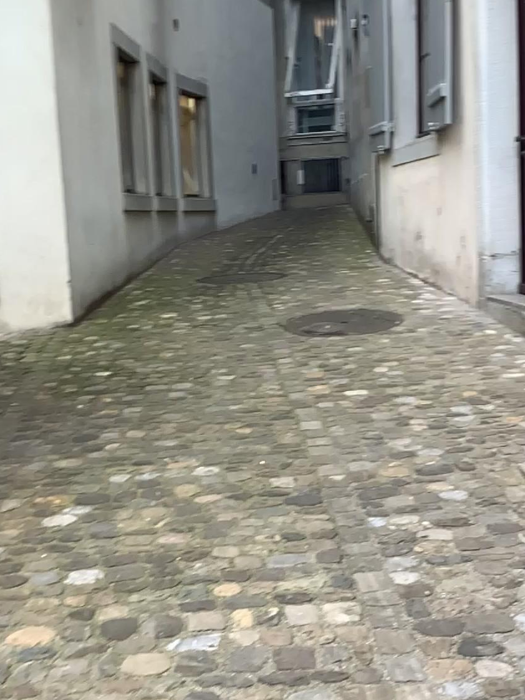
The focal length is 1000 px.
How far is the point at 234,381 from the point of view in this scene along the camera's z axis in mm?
4844

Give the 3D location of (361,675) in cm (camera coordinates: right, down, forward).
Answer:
(23, 77, 235)

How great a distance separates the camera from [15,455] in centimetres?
397

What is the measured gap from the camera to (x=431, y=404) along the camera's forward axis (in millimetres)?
4252

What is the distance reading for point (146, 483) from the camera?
358cm

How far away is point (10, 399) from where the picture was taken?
473cm

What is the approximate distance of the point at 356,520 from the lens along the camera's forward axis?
3.16 meters

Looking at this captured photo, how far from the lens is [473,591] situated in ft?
8.83

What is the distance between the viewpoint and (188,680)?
2.35 meters

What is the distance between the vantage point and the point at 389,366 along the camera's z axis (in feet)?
16.1

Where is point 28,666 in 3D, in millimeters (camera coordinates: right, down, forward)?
(-570, 774, 2427)
